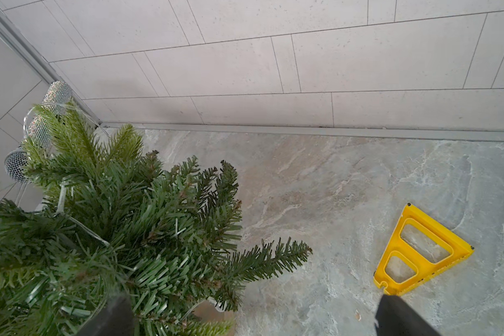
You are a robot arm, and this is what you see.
<question>how far the tree from gripper fingers
In cm, please. Format: JSON</question>
<answer>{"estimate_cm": 15.5}</answer>
